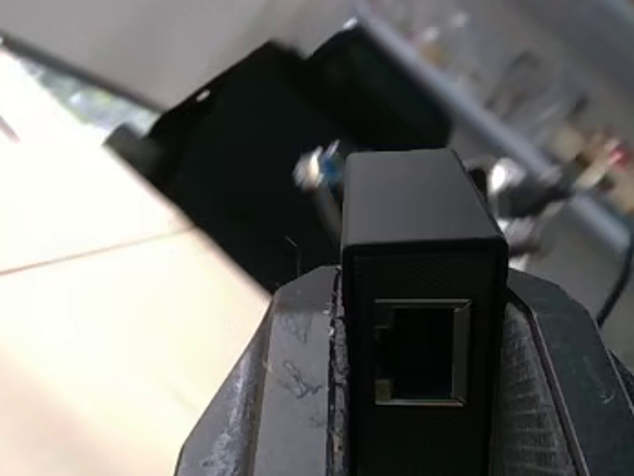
From this vantage point, how far off is pixel (387, 460)? Use metres.
0.092 meters

Tell me the distance from the viewpoint to pixel (268, 378). Use metres.
0.072 meters

Calculate the distance from pixel (401, 219) to pixel (268, 378). Use metres.
0.031 meters

If I'm looking through this camera, how far away is pixel (401, 219)? Use metres.
0.093 meters

